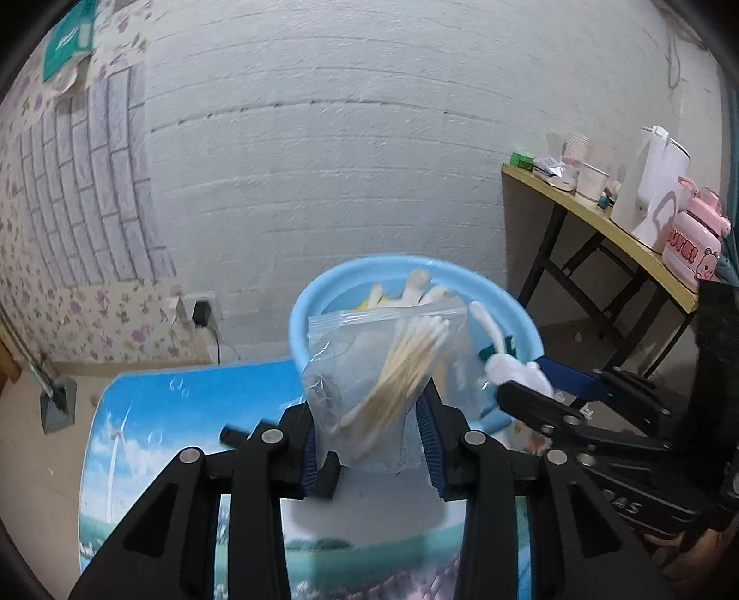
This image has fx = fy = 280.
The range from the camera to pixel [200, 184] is 52 centimeters.
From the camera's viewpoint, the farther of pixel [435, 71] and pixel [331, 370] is pixel [435, 71].
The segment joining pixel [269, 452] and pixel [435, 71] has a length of 70 centimeters.
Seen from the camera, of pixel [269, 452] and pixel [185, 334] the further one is pixel [185, 334].
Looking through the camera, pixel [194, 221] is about 57 centimeters away.
